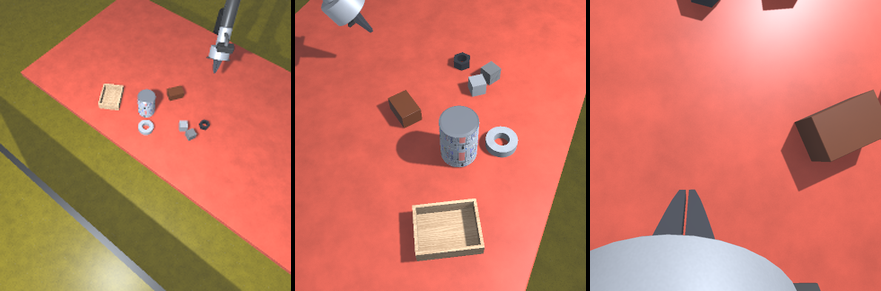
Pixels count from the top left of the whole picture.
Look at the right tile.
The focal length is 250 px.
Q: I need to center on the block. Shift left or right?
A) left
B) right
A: B
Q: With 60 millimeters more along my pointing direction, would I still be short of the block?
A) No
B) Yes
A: B
